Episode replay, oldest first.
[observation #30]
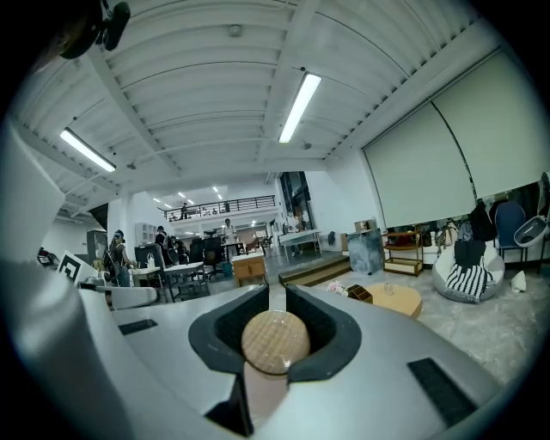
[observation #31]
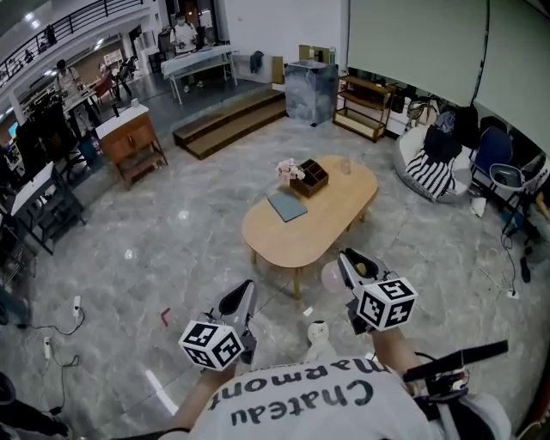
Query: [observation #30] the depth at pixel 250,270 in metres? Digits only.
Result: 2.34
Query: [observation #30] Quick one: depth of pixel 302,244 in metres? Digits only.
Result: 4.67
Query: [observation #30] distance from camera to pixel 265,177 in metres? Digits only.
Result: 5.50
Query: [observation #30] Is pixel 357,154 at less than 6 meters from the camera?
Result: Yes
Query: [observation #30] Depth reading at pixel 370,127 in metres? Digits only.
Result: 1.87
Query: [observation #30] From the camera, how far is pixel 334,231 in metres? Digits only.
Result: 3.70
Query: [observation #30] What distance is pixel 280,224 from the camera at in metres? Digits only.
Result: 5.67
